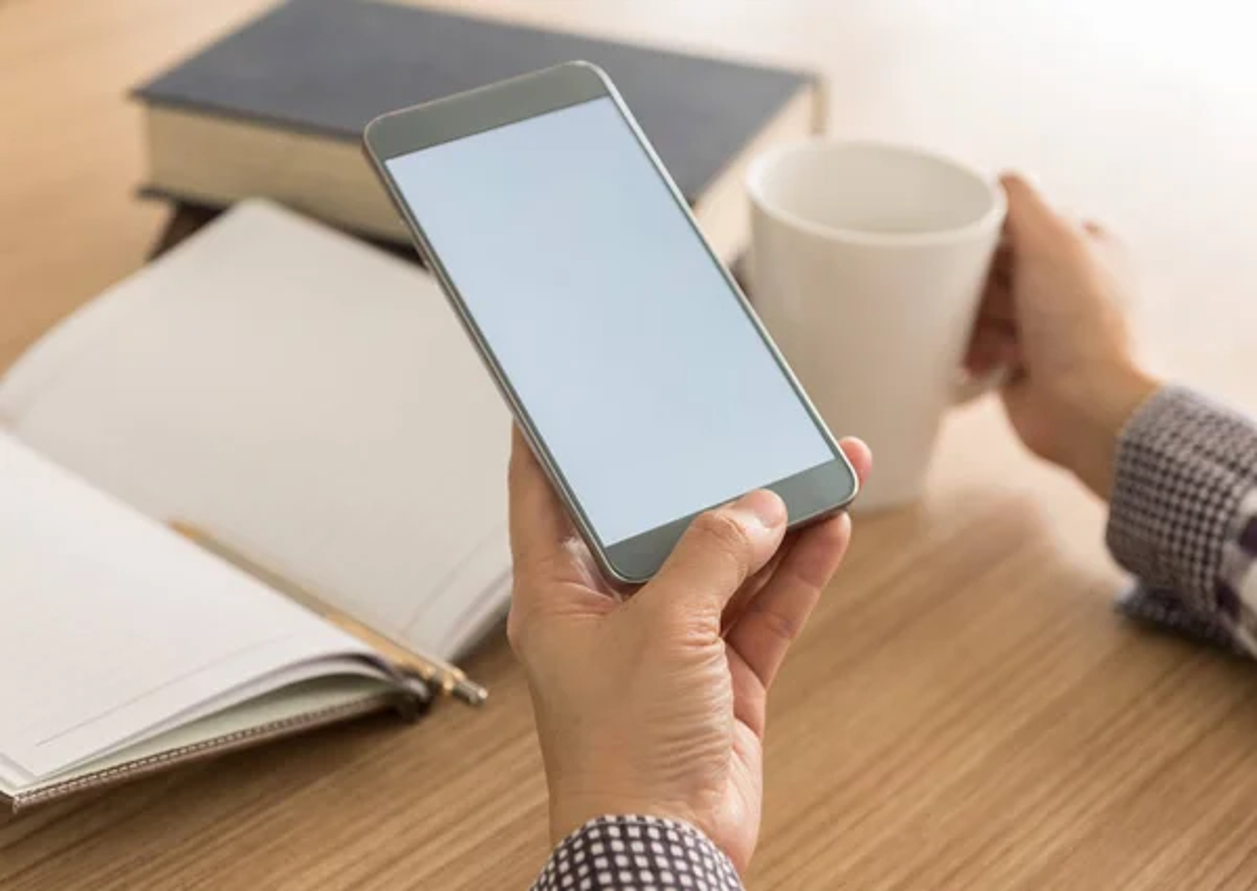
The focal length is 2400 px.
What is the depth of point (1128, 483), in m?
0.774
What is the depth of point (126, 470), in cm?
79.0
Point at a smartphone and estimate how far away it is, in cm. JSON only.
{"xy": [604, 311], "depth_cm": 68.5}
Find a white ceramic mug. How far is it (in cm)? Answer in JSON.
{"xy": [874, 288], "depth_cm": 76.5}
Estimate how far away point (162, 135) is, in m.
0.924
